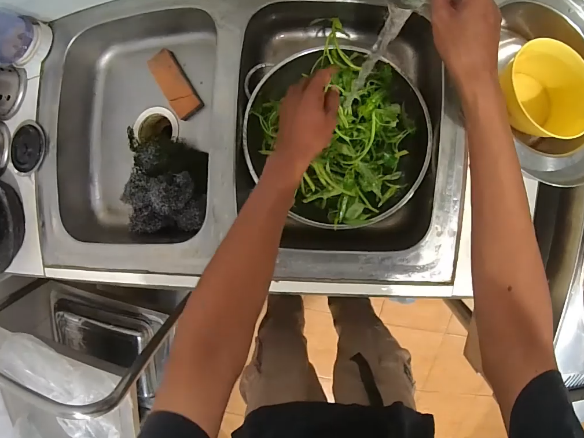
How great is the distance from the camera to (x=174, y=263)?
57.5 centimetres

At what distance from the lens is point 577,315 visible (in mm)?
499

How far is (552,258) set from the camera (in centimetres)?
50.3

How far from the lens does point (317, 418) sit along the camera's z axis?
0.488 meters

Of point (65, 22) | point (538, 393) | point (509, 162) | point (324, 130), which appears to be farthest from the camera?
point (65, 22)

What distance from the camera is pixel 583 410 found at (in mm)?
1152

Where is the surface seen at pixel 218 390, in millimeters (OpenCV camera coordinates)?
(-63, 136, 260)

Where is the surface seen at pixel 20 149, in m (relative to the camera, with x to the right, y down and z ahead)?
(-0.528, -0.154, 0.530)

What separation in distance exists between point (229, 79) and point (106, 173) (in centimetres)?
34.9

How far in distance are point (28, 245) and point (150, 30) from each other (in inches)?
19.27

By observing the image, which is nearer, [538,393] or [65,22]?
[538,393]

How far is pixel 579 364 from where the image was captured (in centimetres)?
50.0

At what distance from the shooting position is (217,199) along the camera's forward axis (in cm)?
55.8

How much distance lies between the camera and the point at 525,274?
0.247 m

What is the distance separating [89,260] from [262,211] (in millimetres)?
423

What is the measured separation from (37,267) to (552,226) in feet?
3.248

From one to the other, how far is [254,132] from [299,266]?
0.763 ft

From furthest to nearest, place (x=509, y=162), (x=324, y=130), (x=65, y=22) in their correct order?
(x=65, y=22) > (x=324, y=130) > (x=509, y=162)

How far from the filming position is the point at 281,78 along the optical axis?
576 millimetres

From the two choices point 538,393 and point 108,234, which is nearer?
point 538,393

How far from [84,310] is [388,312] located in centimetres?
103.8

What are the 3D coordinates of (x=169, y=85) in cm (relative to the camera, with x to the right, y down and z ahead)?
(-23.7, -25.9, 61.8)
